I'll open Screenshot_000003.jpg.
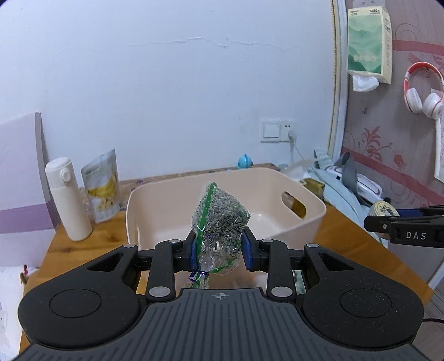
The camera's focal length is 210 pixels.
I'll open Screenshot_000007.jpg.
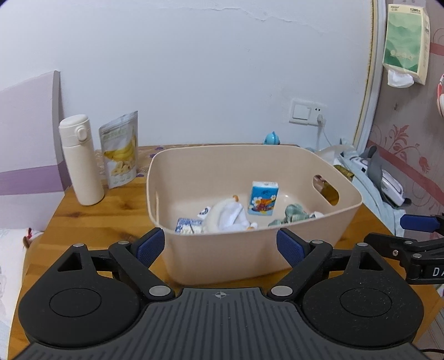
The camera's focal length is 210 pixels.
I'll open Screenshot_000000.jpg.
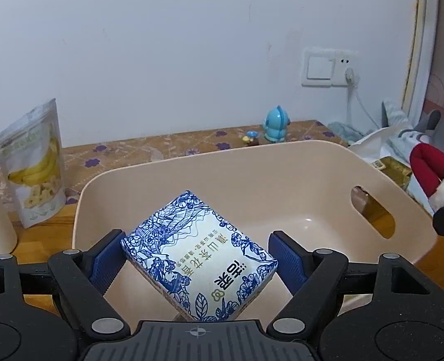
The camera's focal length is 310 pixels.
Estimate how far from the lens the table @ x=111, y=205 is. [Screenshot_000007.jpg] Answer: 0.381 m.
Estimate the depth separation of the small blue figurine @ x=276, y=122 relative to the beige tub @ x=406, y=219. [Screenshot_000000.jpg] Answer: 0.328 m.
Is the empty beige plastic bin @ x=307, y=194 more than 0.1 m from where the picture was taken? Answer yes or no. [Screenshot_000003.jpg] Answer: Yes.
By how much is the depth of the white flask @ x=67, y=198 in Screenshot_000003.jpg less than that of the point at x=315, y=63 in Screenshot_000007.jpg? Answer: 0.274 m.
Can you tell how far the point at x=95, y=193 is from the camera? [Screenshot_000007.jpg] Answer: 0.370 m.
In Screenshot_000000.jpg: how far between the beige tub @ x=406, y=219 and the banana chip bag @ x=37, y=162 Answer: 0.444 m.
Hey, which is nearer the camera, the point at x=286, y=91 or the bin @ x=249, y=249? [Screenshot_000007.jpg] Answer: The bin @ x=249, y=249.
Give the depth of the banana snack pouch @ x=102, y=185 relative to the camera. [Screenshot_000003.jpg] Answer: 0.431 m.
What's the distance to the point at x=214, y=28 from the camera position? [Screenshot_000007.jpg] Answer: 0.494 m.
